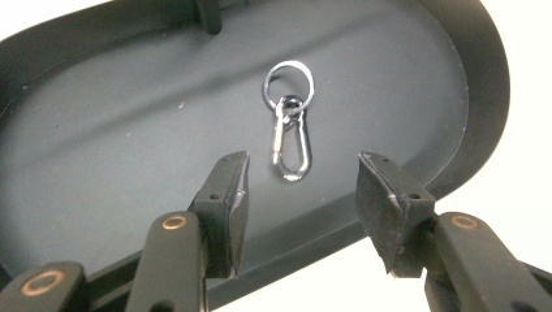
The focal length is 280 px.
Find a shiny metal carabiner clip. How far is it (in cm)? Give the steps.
Pixel: (288, 121)
Opposite edges: (291, 95), (291, 181)
Apparent size = 181 - 95 = 86 px
Real size ~ 5.1 cm
Distance from the camera = focal length * real size / apparent size = 280 * 5.1 / 86 = 16.6 cm
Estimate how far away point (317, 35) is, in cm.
17.8
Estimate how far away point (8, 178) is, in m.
0.15
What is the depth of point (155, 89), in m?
0.16
